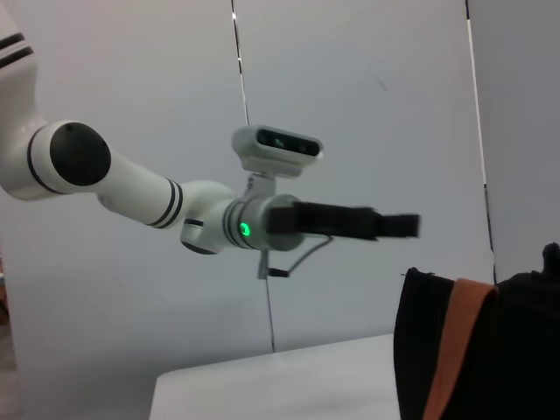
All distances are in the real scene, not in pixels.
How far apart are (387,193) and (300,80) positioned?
0.24 m

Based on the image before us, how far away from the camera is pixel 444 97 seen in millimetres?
925

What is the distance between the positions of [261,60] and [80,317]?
50.3cm

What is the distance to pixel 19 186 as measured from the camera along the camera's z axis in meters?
0.48

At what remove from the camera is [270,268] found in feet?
2.91

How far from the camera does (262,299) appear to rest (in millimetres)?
887

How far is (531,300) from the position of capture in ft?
0.96

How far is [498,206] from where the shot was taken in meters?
0.92

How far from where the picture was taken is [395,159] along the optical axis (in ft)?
3.00

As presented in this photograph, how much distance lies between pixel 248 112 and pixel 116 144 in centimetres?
21.7

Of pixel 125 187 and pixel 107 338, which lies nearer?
pixel 125 187

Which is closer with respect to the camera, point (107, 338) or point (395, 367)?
point (395, 367)

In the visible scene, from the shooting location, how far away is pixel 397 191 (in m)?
0.92

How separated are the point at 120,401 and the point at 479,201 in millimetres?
691

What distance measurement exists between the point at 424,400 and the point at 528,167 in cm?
61.5

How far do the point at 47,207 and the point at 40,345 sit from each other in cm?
21.5

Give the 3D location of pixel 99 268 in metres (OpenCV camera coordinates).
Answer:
(-0.296, 0.090, 0.845)

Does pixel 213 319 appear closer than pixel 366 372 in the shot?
No

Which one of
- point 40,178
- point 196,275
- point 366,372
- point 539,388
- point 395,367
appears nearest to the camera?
point 539,388

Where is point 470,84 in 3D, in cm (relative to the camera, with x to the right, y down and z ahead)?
(32.2, -22.2, 93.2)

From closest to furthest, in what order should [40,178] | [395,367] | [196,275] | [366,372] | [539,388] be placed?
[539,388]
[395,367]
[40,178]
[366,372]
[196,275]

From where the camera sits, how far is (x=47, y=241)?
833 mm

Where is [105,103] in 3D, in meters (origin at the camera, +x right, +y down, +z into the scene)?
(-0.283, -0.169, 0.838)
